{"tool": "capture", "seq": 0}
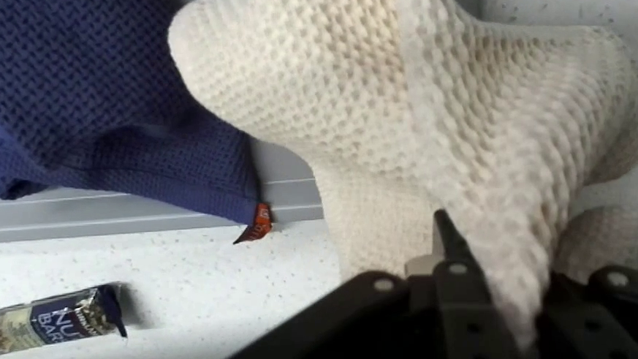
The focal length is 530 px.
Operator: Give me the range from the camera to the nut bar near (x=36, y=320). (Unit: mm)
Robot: Roughly 408 mm.
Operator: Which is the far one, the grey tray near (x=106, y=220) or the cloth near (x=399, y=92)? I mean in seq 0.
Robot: The grey tray is further.
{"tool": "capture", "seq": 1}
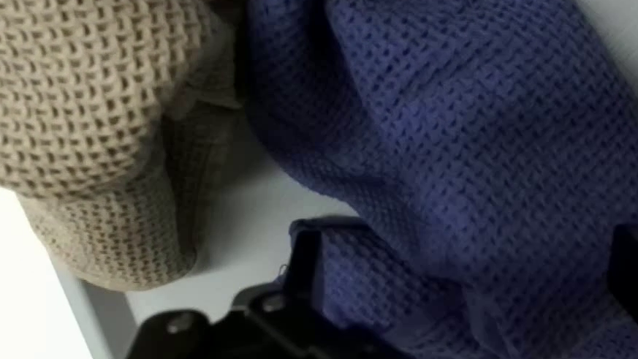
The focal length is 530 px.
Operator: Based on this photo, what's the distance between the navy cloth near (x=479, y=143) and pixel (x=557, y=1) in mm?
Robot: That's roughly 54 mm.
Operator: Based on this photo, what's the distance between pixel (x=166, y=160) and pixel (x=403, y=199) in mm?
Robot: About 101 mm, straight-line.
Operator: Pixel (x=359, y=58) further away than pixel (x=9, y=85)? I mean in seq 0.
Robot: no
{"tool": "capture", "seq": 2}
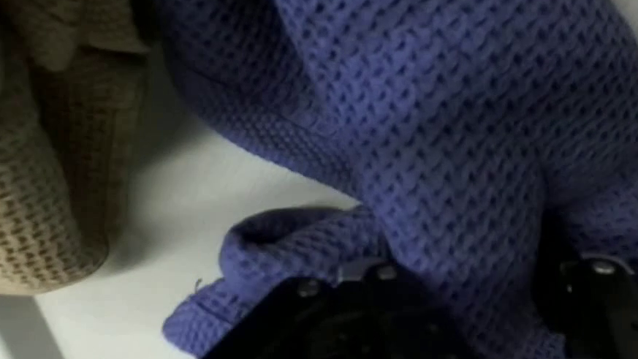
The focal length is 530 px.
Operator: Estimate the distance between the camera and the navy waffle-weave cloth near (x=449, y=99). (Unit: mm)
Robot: Depth: 119 mm.
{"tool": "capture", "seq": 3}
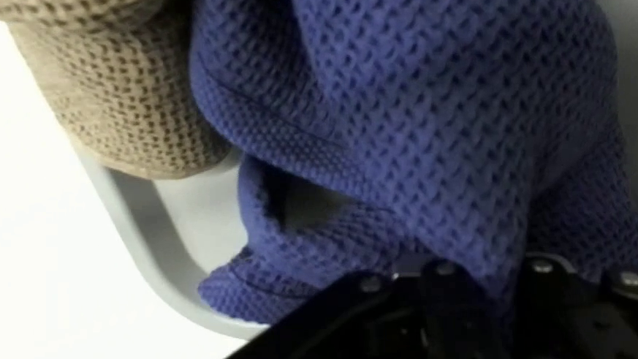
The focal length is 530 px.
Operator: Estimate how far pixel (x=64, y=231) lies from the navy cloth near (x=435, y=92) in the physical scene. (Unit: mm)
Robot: That's roughly 234 mm.
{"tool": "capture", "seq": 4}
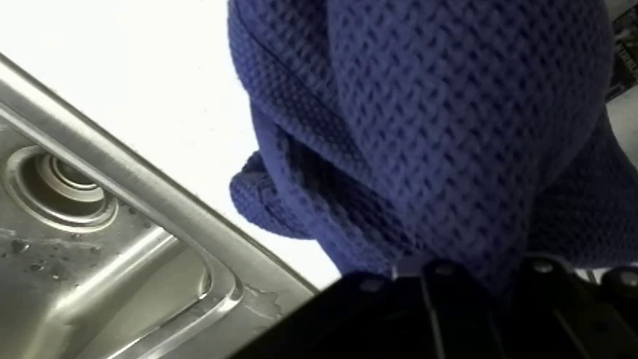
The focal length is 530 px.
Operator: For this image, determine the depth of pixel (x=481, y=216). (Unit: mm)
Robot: Approximately 122 mm.
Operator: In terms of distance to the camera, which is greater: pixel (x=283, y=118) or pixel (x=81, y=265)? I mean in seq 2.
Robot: It would be pixel (x=81, y=265).
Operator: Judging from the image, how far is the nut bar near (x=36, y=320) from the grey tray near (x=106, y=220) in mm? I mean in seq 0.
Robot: Estimated: 119 mm.
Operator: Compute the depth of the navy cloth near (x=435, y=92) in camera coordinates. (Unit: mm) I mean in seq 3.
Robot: The depth is 123 mm.
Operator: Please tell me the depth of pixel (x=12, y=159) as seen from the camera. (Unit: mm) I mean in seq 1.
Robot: About 153 mm.
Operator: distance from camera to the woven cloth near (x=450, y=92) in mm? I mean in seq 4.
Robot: 122 mm.
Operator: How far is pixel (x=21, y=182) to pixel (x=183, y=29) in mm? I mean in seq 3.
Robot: My estimate is 156 mm.
